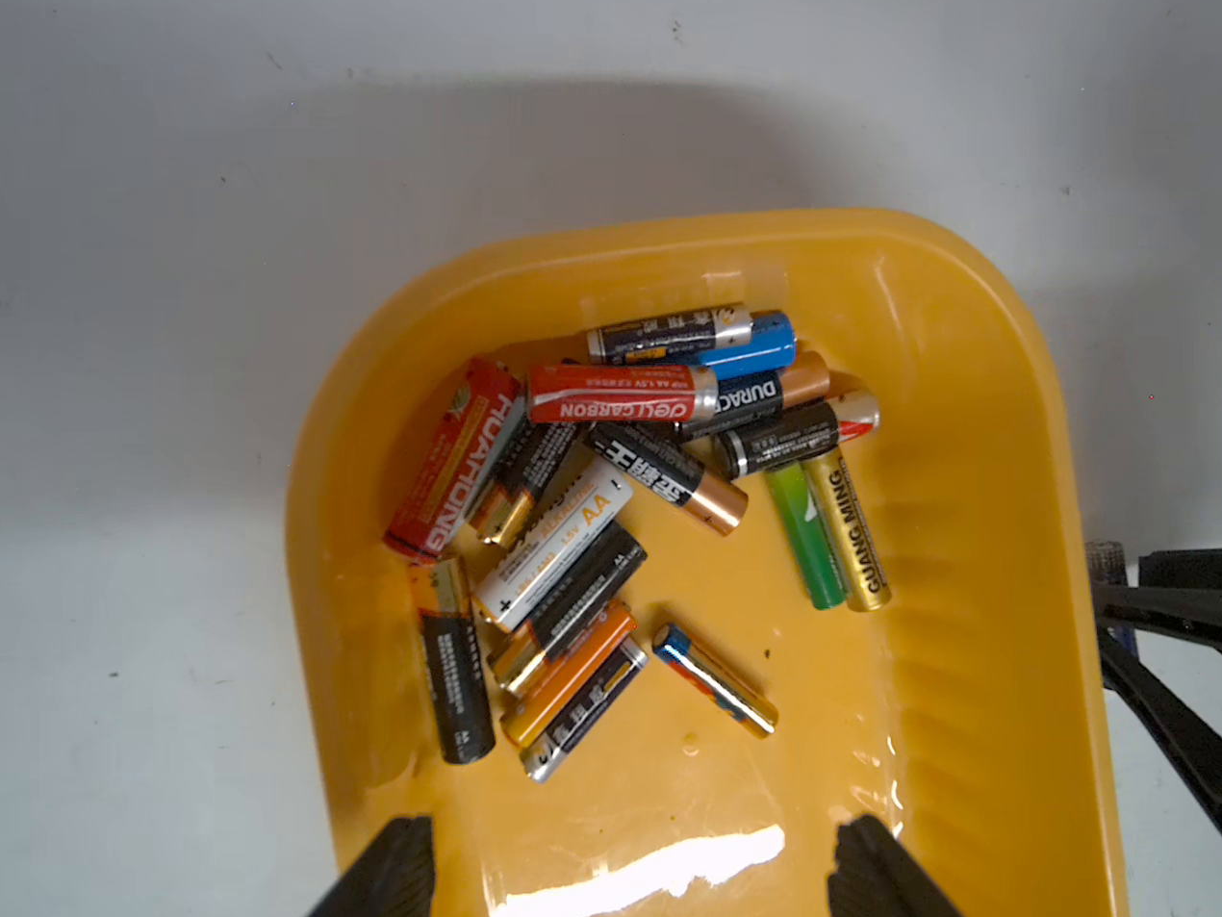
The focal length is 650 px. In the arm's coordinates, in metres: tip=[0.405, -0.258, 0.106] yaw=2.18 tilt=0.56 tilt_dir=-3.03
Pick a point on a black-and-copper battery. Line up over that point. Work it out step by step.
Black-and-copper battery: pixel (763, 394)
Spot straight below the gripper: (555, 688)
Gap right in the image ≈ 0.057 m
Gap up in the image ≈ 0.073 m
Image right, in the arm's axes = (cos(yaw), sin(yaw)) = (cos(2.18), sin(2.18)) = (-0.572, 0.820)
Image up, in the arm's axes = (-sin(yaw), cos(yaw)) = (-0.820, -0.572)
Move = gap right · image right + gap up · image up = 0.057 · (-0.572, 0.820) + 0.073 · (-0.820, -0.572) = (-0.092, 0.005) m
Target = tip + move = (0.405, -0.258) + (-0.092, 0.005) = (0.313, -0.253) m
Length of the move = √((-0.092)² + 0.005²) = 0.092 m
Lined up to begin with (within 0.02 m)? 0.092 ≥ 0.02, so no
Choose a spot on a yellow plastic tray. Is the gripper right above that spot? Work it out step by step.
Yellow plastic tray: pixel (982, 610)
Spot straight below the gripper: (555, 688)
Gap right in the image ≈ 0.114 m
Gap up in the image ≈ 0.017 m
Image right, in the arm's axes = (cos(yaw), sin(yaw)) = (cos(2.18), sin(2.18)) = (-0.572, 0.820)
Image up, in the arm's axes = (-sin(yaw), cos(yaw)) = (-0.820, -0.572)
Move = gap right · image right + gap up · image up = 0.114 · (-0.572, 0.820) + 0.017 · (-0.820, -0.572) = (-0.079, 0.084) m
Target = tip + move = (0.405, -0.258) + (-0.079, 0.084) = (0.326, -0.174) m
Length of the move = √((-0.079)² + 0.084²) = 0.115 m
Lined up (within 0.02 m)? 0.115 ≥ 0.02, so no
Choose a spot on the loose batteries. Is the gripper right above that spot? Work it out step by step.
Loose batteries: pixel (580, 509)
Spot straight below the gripper: (555, 688)
Gap right in the image ≈ 0.006 m
Gap up in the image ≈ 0.043 m
Image right, in the arm's axes = (cos(yaw), sin(yaw)) = (cos(2.18), sin(2.18)) = (-0.572, 0.820)
Image up, in the arm's axes = (-sin(yaw), cos(yaw)) = (-0.820, -0.572)
Move = gap right · image right + gap up · image up = 0.006 · (-0.572, 0.820) + 0.043 · (-0.820, -0.572) = (-0.039, -0.020) m
Target = tip + move = (0.405, -0.258) + (-0.039, -0.020) = (0.366, -0.278) m
Length of the move = √((-0.039)² + (-0.020)²) = 0.044 m
Lined up (within 0.02 m)? 0.044 ≥ 0.02, so no
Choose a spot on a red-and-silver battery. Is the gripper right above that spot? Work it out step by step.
Red-and-silver battery: pixel (621, 394)
Spot straight below the gripper: (555, 688)
Gap right in the image ≈ 0.013 m
Gap up in the image ≈ 0.070 m
Image right, in the arm's axes = (cos(yaw), sin(yaw)) = (cos(2.18), sin(2.18)) = (-0.572, 0.820)
Image up, in the arm's axes = (-sin(yaw), cos(yaw)) = (-0.820, -0.572)
Move = gap right · image right + gap up · image up = 0.013 · (-0.572, 0.820) + 0.070 · (-0.820, -0.572) = (-0.065, -0.029) m
Target = tip + move = (0.405, -0.258) + (-0.065, -0.029) = (0.340, -0.287) m
Length of the move = √((-0.065)² + (-0.029)²) = 0.071 m
Lined up (within 0.02 m)? 0.071 ≥ 0.02, so no
